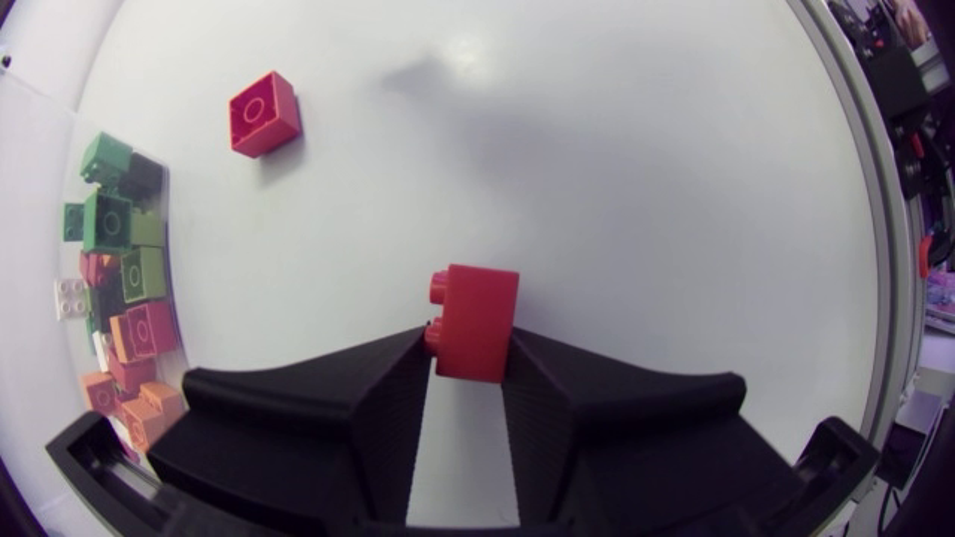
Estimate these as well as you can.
[request] Quick check: the red duplo brick @ (475, 291) wider than 40 millimetres?
[reply] nope
[request] Is it the red duplo brick @ (475, 291) or the magenta square brick @ (263, 106) that's farther from the camera?
[reply] the magenta square brick
